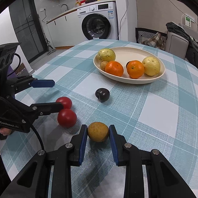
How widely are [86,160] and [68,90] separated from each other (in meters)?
0.162

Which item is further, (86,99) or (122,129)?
(86,99)

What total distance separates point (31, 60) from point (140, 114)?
2.731 meters

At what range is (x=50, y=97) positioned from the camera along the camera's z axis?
0.213m

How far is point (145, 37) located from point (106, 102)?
1718mm

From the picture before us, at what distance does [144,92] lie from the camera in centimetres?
18.7

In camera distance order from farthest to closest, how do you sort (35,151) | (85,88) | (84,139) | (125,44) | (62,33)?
(62,33) → (125,44) → (85,88) → (35,151) → (84,139)

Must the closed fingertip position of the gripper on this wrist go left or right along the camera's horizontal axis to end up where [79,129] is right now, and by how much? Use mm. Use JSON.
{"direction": "left", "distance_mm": 32}

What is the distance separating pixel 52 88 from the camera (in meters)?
0.236

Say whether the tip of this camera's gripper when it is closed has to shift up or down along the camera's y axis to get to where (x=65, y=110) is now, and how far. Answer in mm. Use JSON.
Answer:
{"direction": "up", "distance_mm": 26}

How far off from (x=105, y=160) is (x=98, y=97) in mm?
112

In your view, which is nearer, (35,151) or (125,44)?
(35,151)

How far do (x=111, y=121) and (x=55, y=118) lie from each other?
11.0 cm

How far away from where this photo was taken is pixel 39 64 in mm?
1715

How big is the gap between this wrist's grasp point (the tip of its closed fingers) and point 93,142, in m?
0.024

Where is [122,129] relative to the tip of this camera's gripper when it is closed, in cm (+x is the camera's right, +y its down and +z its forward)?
(4.0, 0.4, 1.7)

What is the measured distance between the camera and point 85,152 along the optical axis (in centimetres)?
12.4

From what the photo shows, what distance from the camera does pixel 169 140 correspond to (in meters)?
0.114

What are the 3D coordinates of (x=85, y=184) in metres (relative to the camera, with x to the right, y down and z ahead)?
(-0.019, 0.121, 0.090)

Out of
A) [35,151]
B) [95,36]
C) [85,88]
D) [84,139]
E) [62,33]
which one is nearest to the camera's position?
[84,139]

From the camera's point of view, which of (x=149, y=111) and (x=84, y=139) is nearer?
(x=84, y=139)

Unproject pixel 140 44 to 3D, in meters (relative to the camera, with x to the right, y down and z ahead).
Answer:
(0.223, -0.298, 0.410)

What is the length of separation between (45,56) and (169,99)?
9.115 ft

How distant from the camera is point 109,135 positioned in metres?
0.105

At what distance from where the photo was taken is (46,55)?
2077 millimetres

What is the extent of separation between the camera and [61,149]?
0.217 ft

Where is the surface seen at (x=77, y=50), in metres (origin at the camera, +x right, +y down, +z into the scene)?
(-0.107, -0.248, 0.416)
